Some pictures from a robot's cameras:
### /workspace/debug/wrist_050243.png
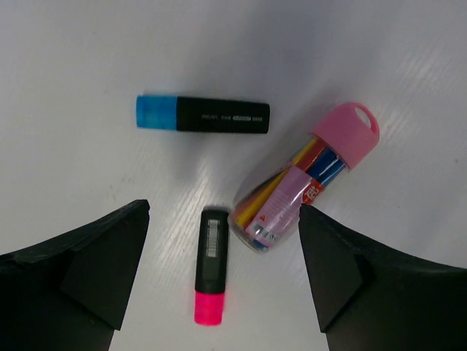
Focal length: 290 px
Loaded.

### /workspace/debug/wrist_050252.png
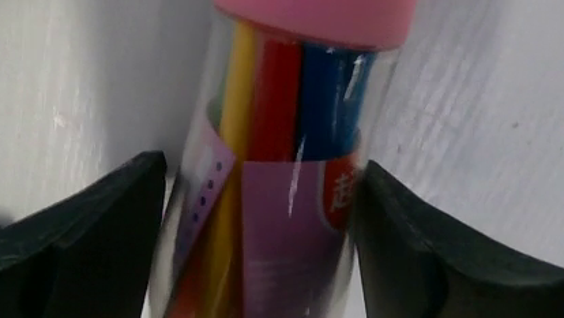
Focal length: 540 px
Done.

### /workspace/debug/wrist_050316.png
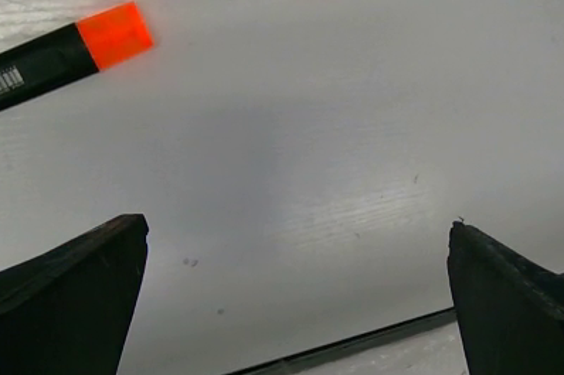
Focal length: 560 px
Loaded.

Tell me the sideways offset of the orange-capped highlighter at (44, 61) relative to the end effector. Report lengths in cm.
13.1 cm to the left
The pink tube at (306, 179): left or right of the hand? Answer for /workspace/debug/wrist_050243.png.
right
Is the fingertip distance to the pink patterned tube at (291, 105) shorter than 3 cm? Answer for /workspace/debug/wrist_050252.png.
no
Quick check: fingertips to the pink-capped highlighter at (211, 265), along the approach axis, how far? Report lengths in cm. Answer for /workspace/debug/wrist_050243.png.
1.7 cm
